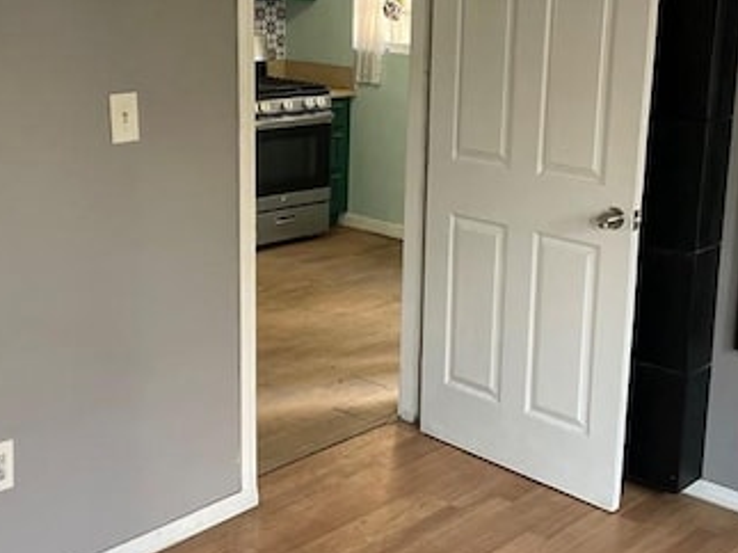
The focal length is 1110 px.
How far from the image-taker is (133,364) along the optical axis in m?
2.81

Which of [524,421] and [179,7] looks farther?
[524,421]

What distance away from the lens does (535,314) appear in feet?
10.8

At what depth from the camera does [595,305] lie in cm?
313

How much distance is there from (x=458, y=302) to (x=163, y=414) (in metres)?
1.06

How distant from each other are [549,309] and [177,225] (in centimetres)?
113

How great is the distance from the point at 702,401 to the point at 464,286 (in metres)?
0.79

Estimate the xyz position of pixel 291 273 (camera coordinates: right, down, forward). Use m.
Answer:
(-0.39, -0.02, 5.60)

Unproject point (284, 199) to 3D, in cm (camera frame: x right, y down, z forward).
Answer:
(-46, -42, 603)

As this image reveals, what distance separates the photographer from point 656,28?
9.46 ft

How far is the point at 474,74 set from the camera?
3289mm

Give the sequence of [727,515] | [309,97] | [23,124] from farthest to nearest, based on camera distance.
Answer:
[309,97]
[727,515]
[23,124]

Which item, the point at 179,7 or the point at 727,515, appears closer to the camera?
the point at 179,7

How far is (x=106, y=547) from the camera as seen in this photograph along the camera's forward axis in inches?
113

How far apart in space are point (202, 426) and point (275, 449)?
597 millimetres

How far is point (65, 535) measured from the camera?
2763mm

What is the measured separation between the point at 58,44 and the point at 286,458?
5.19ft

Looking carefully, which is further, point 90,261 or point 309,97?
point 309,97

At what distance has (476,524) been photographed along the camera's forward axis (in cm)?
315

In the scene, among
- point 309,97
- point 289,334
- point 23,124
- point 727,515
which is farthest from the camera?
point 309,97

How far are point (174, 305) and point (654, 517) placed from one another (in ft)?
4.88

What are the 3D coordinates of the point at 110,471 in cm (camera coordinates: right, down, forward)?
(-65, 49, 283)

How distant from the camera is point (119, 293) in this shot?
108 inches
